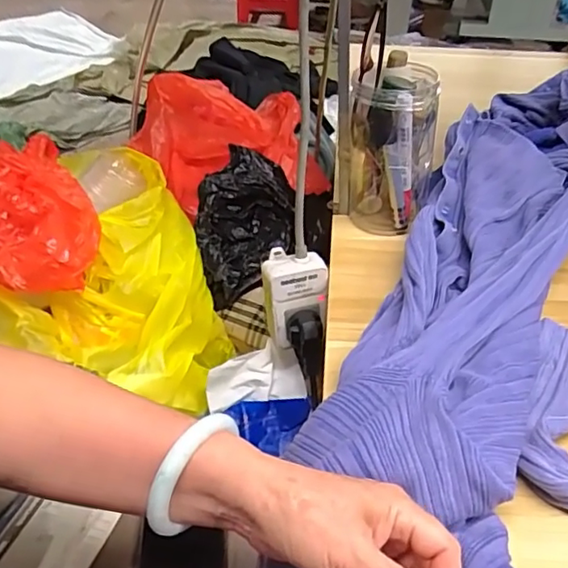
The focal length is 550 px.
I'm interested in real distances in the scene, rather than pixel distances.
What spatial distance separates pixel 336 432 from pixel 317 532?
0.338ft

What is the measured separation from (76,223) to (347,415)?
0.346 m

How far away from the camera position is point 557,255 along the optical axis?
0.482 metres

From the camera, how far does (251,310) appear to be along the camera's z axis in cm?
66.8

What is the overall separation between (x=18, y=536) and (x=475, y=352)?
430 millimetres

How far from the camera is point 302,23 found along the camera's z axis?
1.478ft

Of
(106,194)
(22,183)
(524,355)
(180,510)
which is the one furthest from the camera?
(106,194)

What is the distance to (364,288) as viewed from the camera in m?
0.519

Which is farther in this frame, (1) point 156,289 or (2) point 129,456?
(1) point 156,289

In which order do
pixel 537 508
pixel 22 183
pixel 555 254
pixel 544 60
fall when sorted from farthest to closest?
pixel 544 60 → pixel 22 183 → pixel 555 254 → pixel 537 508

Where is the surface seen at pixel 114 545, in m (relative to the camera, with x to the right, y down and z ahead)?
(-0.154, 0.239, 0.529)

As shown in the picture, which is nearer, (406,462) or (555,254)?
(406,462)

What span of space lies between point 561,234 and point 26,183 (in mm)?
525

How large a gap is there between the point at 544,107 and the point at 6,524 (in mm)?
736

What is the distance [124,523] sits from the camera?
542mm

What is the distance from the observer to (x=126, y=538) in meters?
0.534

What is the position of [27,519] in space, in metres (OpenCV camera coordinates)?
(-0.233, 0.215, 0.536)

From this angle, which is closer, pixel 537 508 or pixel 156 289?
pixel 537 508

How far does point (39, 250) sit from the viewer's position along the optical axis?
1.776 feet

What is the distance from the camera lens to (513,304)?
0.438 metres

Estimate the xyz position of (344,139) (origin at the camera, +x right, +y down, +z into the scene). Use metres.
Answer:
(0.061, -0.143, 0.546)

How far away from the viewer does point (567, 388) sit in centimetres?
40.6

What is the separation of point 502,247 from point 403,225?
0.102 metres
